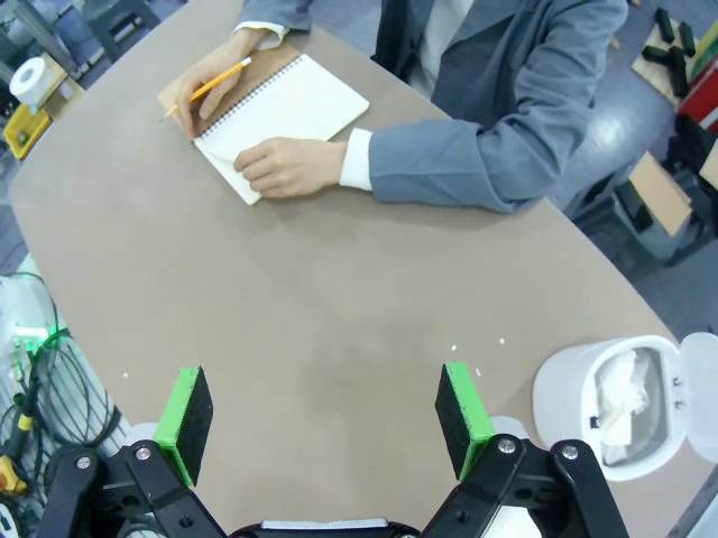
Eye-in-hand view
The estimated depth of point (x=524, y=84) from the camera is 0.411m.
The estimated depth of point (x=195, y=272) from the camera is 0.492m.
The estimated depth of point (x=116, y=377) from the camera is 0.472m.
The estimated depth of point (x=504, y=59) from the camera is 0.462m.
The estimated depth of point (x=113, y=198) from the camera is 0.526m.
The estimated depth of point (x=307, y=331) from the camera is 0.468m.
